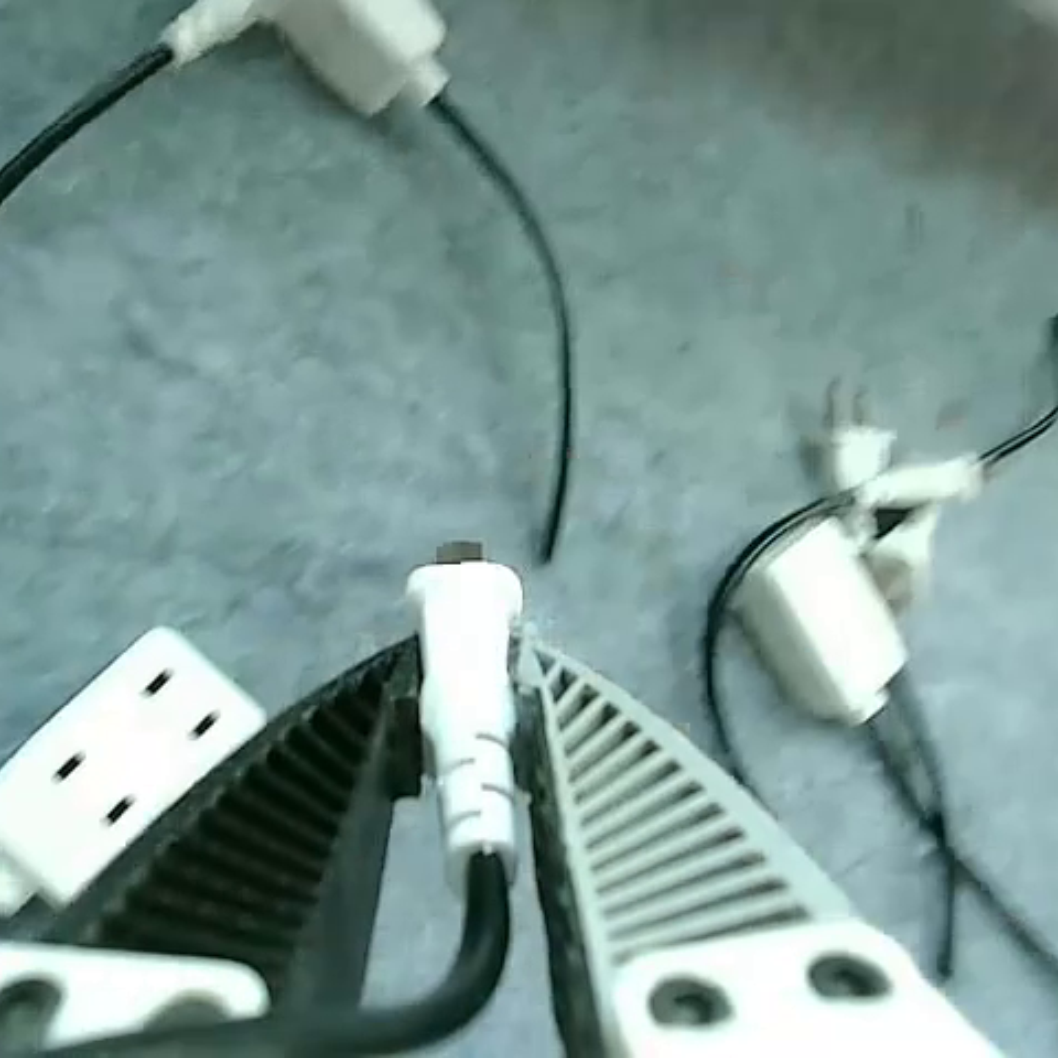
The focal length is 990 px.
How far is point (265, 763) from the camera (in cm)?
10.3
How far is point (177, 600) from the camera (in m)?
0.212
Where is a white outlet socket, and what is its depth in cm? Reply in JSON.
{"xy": [111, 761], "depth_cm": 18.2}
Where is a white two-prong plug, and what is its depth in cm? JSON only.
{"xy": [463, 706], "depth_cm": 11.6}
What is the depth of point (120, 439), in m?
0.213
